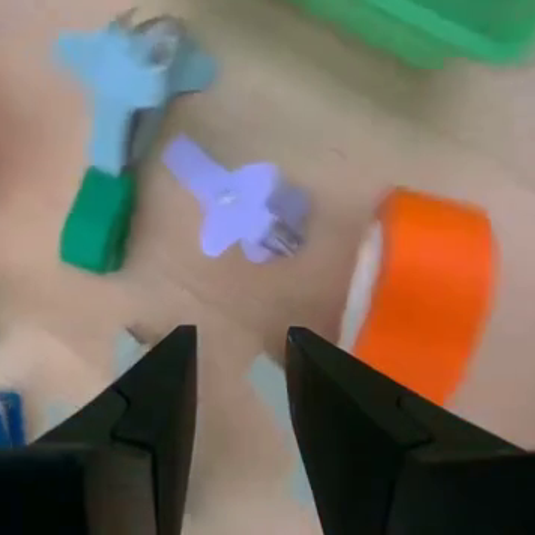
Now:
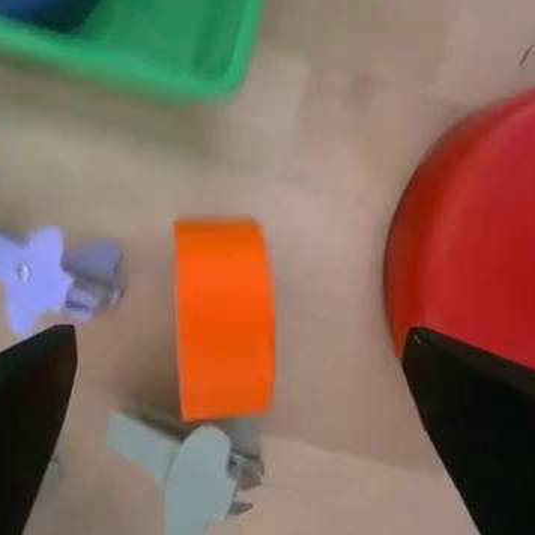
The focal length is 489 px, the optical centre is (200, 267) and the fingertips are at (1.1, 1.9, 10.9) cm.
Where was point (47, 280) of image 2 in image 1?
[248, 211]
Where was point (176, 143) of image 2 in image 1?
[398, 106]
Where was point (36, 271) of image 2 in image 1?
[241, 200]
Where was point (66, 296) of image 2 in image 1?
[263, 233]
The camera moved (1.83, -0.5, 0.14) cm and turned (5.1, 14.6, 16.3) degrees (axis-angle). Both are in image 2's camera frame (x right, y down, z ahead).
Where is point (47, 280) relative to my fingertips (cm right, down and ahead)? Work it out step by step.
In image 1: (248, 211)
Lens distortion: small
Without the rotation = (248, 211) rotated by (-5.1, -14.6, -16.3) degrees = (113, 261)
Disparity in x = 113 - 47 = 66 px
Pixels from centre = 113 - 200 = -87 px
Depth = (focal length * move right - pixels from centre * move ahead) / disparity = (489 * 1.83 - (-87) * 0.14) / 66 = (894.87 - (-12.18)) / 66 = 907.05 / 66 = 13.7 cm
Right of the camera = (x - centre x) * depth / focal length = (47 - 200) * 13.7 / 489 = -4.3 cm
Down from the camera = (y - centre y) * depth / focal length = (280 - 267) * 13.7 / 489 = 0.4 cm
Offset = (right, down, depth) - fingertips = (-4.3, 0.4, 13.7) - (1.1, 1.9, 10.9) = (-5.4, -1.5, 2.8) cm
Would closing now pinch that exact spot? no
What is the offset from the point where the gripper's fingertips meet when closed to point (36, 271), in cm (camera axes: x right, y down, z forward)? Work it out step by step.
In image 1: (241, 200)
Lens distortion: small
Without the rotation = (241, 200) rotated by (-5.1, -14.6, -16.3) degrees = (103, 252)
Disparity in x = 103 - 36 = 67 px
Pixels from centre = 103 - 200 = -97 px
Depth = (focal length * move right - pixels from centre * move ahead) / disparity = (489 * 1.83 - (-97) * 0.14) / 67 = (894.87 - (-13.58)) / 67 = 908.45 / 67 = 13.6 cm
Right of the camera = (x - centre x) * depth / focal length = (36 - 200) * 13.6 / 489 = -4.6 cm
Down from the camera = (y - centre y) * depth / focal length = (271 - 267) * 13.6 / 489 = 0.1 cm
Offset = (right, down, depth) - fingertips = (-4.6, 0.1, 13.6) - (1.1, 1.9, 10.9) = (-5.7, -1.8, 2.7) cm
Would closing now pinch that exact spot? no
